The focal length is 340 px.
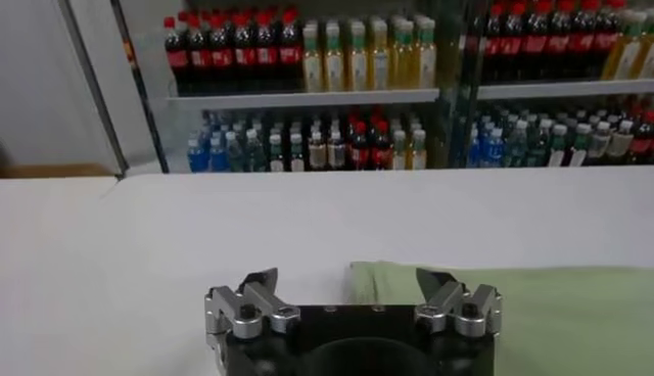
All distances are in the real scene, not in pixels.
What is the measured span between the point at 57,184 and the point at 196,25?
798mm

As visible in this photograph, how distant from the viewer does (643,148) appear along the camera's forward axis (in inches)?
45.26

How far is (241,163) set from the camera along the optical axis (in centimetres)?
121.1

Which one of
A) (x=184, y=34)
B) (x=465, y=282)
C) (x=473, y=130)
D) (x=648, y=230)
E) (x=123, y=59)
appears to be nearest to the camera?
(x=465, y=282)

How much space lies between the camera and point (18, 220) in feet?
1.25

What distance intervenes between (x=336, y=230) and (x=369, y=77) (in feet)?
2.85

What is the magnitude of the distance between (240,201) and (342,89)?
803 mm

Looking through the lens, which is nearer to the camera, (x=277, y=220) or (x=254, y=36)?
(x=277, y=220)

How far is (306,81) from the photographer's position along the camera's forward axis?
1103 millimetres

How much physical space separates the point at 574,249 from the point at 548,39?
39.79 inches

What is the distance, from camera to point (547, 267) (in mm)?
290

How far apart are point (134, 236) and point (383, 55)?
0.93 metres

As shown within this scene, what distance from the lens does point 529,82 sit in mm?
1076

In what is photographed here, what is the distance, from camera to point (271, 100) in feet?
3.61

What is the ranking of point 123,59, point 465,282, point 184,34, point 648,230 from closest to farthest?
point 465,282 < point 648,230 < point 184,34 < point 123,59

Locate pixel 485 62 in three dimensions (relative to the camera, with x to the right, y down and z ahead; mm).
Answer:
(505, -416, 1066)

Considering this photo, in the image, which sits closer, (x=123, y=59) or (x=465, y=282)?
(x=465, y=282)

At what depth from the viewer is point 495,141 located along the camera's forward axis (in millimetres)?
1158

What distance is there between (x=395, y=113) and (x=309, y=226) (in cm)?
107.8

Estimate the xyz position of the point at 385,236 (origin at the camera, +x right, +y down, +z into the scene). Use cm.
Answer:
(5.8, 4.2, 33.4)

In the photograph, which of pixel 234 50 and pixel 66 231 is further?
pixel 234 50

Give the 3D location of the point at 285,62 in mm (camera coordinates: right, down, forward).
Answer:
(-133, -417, 1074)

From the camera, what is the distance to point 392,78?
1097 millimetres
